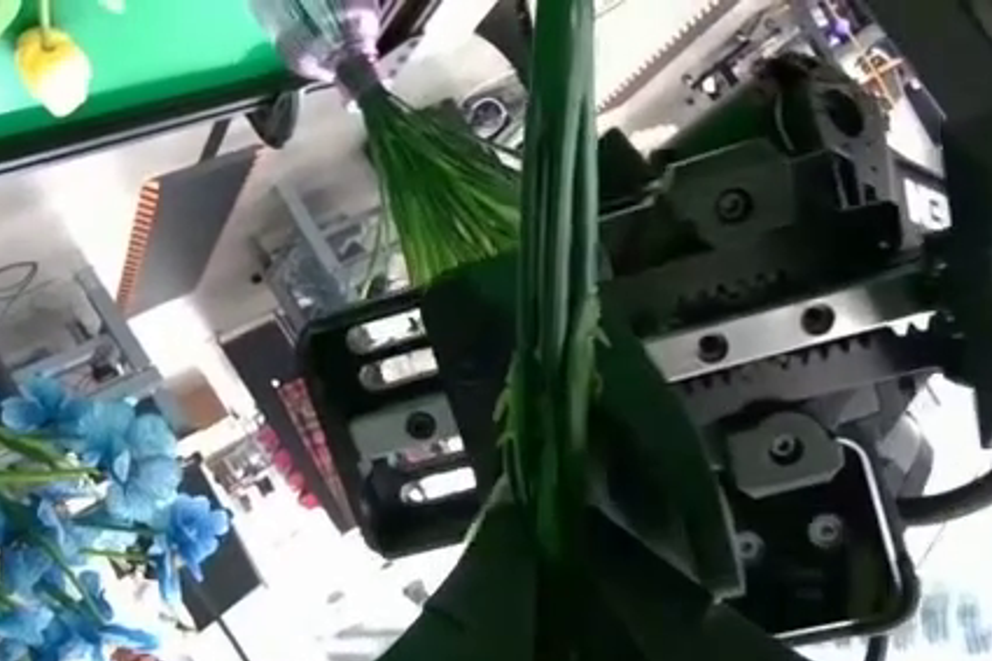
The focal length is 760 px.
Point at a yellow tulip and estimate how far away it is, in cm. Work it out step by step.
Pixel: (54, 71)
Edge pixels: (29, 92), (75, 46)
Size in the image = √((75 - 29)² + (92 - 46)²) = 65 px
Physical size ≈ 3.6 cm
Depth = focal length · physical size / size in the image = 760 · 3.6 / 65 = 42.1 cm
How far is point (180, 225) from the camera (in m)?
3.049
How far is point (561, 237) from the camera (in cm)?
9.9
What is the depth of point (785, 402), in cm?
16.1
